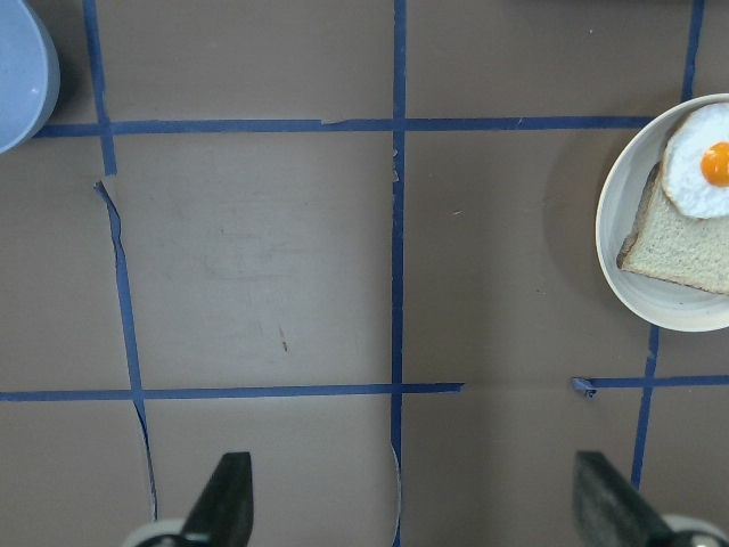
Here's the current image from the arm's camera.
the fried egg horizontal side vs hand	Right
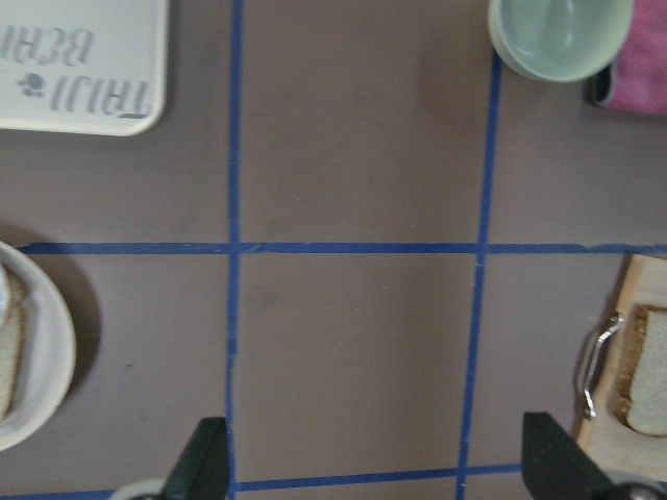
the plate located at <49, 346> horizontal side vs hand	Left
